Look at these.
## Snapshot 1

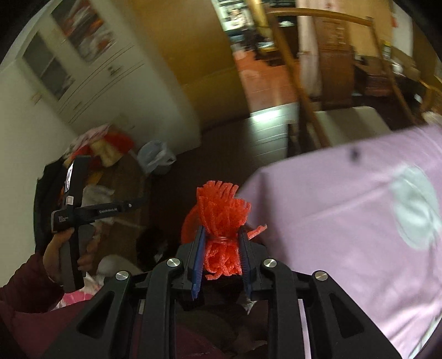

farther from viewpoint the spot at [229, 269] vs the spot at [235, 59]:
spot at [235, 59]
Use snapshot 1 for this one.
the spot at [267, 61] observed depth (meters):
2.492
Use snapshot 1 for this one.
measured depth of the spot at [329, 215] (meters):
0.192
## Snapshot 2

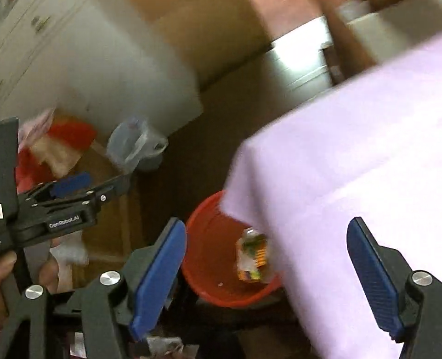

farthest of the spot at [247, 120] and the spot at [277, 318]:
spot at [247, 120]
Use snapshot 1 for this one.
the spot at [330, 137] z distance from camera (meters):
0.529
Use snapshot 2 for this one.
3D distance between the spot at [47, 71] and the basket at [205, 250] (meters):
1.086
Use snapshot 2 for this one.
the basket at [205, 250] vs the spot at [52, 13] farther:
spot at [52, 13]
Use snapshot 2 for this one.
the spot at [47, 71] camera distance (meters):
1.032
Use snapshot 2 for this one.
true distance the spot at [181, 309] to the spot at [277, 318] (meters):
0.395
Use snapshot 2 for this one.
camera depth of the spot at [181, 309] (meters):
0.900
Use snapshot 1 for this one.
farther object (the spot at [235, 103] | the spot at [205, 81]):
spot at [235, 103]
